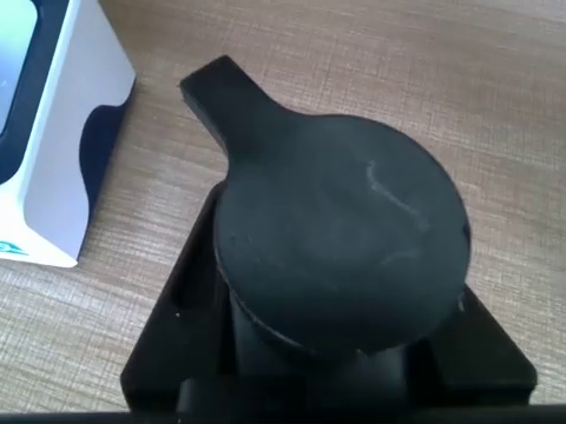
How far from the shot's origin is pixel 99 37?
0.516ft

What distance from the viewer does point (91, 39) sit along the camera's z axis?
15.1cm

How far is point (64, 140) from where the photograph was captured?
0.145 metres

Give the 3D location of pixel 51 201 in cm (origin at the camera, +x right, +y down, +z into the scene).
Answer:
(-9.1, -0.4, 14.4)

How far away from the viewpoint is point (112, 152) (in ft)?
0.632

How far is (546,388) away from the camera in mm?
164

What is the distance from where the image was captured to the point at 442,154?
200 mm

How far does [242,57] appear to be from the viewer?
0.213m

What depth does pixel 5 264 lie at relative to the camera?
0.564 ft

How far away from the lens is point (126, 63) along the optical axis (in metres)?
0.187
